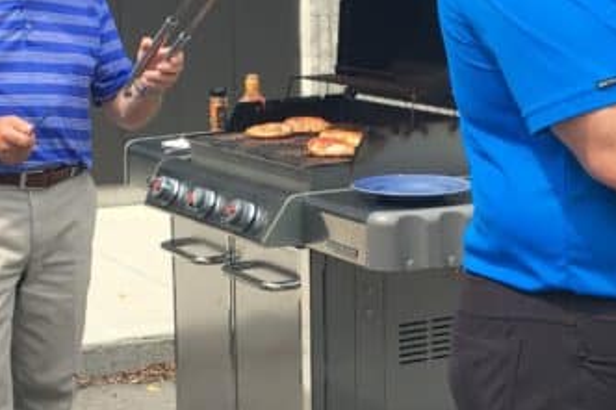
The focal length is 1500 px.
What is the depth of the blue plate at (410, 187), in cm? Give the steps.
Edges: (351, 187), (469, 187)
True size ~ 29.0 cm
Size in pixels = 469 - 351 = 118 px
Distance = focal length * true size / size in pixels = 1500 * 29.0 / 118 = 368.6 cm
